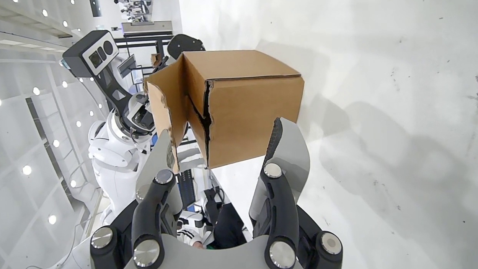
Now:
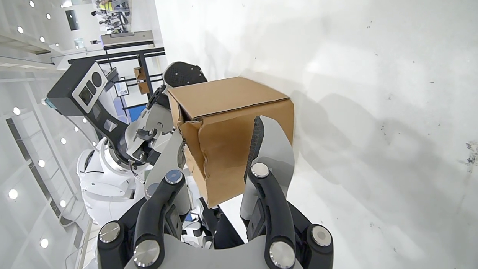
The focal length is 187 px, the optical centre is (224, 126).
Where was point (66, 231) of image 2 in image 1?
[74, 210]
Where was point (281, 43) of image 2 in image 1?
[295, 9]
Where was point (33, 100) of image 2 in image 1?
[52, 82]
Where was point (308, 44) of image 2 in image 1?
[322, 6]
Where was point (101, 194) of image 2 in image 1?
[107, 163]
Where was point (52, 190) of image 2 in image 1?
[64, 170]
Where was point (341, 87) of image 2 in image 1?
[353, 47]
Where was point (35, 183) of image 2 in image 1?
[48, 161]
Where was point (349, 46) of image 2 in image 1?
[363, 2]
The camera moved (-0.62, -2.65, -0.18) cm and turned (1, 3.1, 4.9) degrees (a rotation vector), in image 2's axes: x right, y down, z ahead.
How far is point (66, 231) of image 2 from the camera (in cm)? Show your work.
Same point in image 1: (74, 210)
Lens distortion: too large to triangulate
Estimated depth ≈ 389.5 cm
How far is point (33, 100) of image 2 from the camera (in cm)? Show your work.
Same point in image 1: (52, 82)
Lens distortion: too large to triangulate
Estimated depth ≈ 378.5 cm
